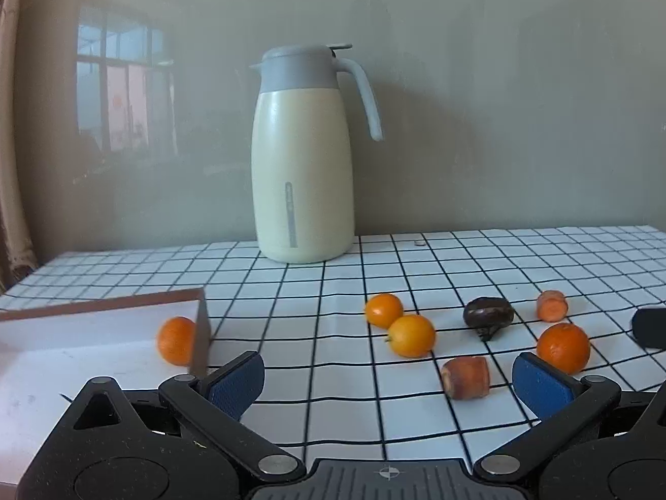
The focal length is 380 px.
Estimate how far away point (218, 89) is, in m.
0.49
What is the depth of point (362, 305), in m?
0.37
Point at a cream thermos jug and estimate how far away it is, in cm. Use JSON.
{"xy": [301, 143], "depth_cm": 41.9}
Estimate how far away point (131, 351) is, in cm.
27.4
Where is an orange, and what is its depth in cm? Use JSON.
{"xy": [563, 344], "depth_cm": 25.1}
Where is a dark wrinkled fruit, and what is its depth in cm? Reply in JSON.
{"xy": [484, 315], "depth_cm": 30.5}
